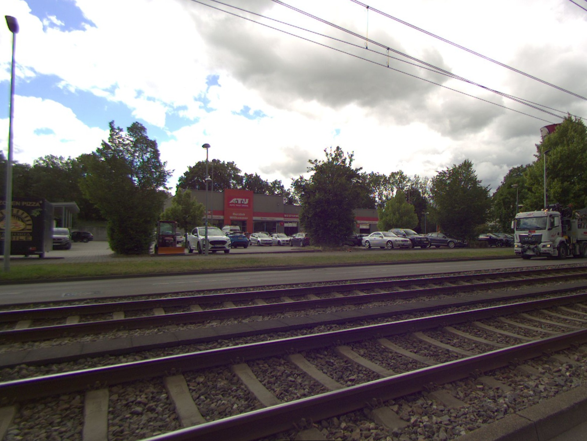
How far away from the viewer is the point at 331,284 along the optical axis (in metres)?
8.82

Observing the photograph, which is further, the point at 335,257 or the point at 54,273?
the point at 335,257

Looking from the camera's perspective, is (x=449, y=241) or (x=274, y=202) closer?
(x=449, y=241)

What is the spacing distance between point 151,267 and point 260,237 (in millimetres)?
27110

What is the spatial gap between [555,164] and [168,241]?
32279mm

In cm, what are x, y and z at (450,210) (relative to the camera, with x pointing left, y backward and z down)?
(-1552, -3472, -99)

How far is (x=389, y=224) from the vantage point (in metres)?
49.9

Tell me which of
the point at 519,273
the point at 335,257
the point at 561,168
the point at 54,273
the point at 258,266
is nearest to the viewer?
the point at 519,273

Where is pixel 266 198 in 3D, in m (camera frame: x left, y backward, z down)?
(4.82, -65.46, -3.80)

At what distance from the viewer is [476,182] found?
35461 mm

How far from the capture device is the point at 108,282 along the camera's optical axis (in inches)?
433

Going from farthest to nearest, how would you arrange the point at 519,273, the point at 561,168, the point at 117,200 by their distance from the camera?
the point at 561,168 → the point at 117,200 → the point at 519,273

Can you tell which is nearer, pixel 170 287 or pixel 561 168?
pixel 170 287

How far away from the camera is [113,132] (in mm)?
20471

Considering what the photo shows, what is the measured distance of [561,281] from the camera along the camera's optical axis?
9.20m

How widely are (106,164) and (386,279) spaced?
16233mm

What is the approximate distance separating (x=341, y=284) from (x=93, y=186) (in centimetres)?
1529

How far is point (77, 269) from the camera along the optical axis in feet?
43.6

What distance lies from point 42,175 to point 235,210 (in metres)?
47.1

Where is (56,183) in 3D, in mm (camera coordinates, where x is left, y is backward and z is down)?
(50431, -80610, -7483)

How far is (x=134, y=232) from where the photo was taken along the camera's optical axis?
19.6 m

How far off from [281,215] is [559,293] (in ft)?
197

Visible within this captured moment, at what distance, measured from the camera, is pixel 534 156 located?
1358 inches
